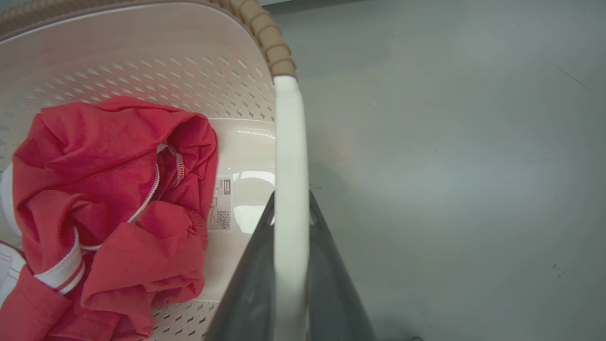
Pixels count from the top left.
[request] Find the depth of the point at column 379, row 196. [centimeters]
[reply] 32.2 centimeters.
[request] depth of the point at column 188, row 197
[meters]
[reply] 0.216 meters.
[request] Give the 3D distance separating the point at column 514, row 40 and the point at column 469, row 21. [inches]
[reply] 2.7 inches.
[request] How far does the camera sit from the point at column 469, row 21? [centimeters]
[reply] 36.2 centimeters.
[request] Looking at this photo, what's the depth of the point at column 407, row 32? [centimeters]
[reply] 36.9 centimeters.
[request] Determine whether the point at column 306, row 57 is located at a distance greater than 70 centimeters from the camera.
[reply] No.
